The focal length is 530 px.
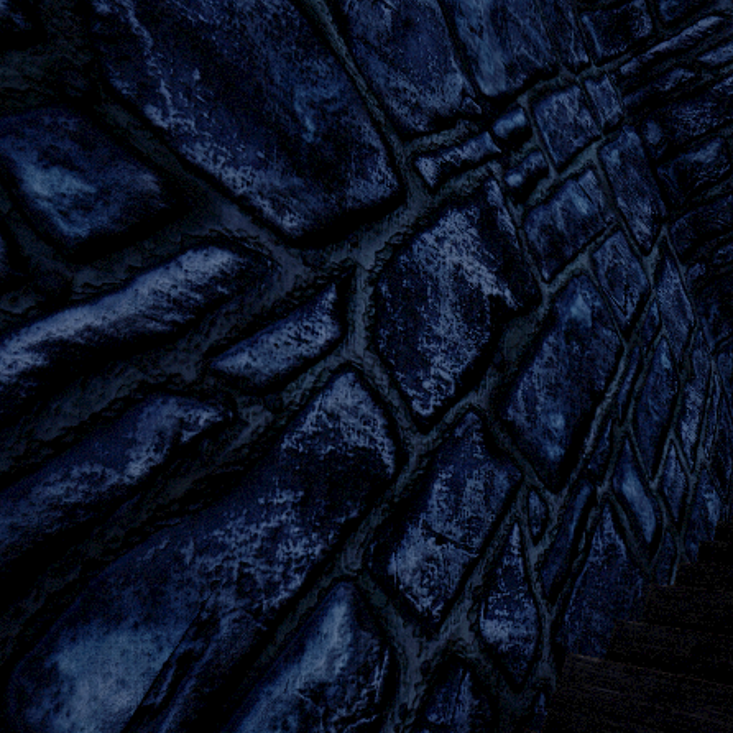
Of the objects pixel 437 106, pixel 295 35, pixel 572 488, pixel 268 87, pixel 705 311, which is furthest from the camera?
pixel 705 311

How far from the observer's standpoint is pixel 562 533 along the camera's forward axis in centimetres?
207

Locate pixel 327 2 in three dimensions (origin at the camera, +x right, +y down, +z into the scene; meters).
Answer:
(-0.12, -1.17, 1.65)

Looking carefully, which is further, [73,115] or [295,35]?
[295,35]

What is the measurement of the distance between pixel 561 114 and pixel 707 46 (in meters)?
1.91

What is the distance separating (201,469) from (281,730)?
578 millimetres

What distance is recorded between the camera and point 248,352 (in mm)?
1257

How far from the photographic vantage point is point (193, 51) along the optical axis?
4.22 feet

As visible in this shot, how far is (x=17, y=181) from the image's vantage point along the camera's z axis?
99 centimetres

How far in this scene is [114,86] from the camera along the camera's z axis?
114 centimetres

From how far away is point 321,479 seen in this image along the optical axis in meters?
1.34

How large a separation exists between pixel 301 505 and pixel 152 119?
0.94 metres

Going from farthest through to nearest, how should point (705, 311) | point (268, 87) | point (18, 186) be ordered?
point (705, 311)
point (268, 87)
point (18, 186)

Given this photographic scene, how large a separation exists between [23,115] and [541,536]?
1.95 meters

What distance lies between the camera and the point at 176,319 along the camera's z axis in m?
1.15

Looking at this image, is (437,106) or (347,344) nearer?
(347,344)

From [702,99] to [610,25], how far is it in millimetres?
929

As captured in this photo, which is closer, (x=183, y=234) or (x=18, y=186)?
(x=18, y=186)

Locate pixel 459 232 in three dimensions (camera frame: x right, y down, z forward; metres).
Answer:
(0.35, -0.51, 1.94)

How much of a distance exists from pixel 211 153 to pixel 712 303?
451cm

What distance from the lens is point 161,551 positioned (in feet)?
3.48

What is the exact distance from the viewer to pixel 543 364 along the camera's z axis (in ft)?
7.21

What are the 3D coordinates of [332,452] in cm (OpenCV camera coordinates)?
(-8, 22, 137)
